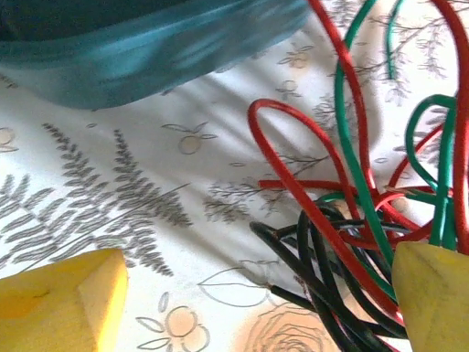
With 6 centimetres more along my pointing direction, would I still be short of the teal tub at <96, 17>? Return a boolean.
true

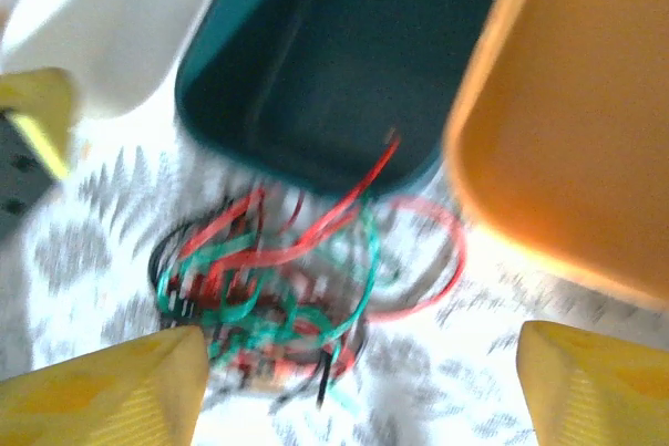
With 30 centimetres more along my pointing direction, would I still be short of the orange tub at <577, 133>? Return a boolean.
false

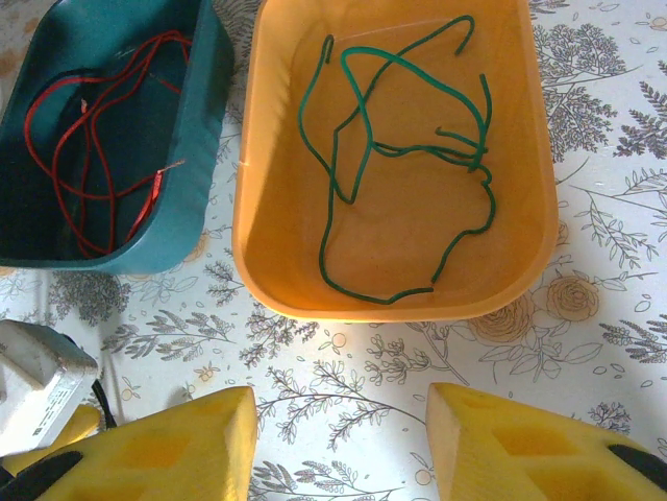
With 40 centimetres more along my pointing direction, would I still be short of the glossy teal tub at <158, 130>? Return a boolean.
false

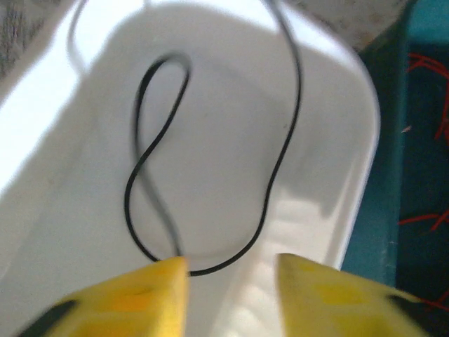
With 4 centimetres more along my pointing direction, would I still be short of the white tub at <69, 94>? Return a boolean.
true

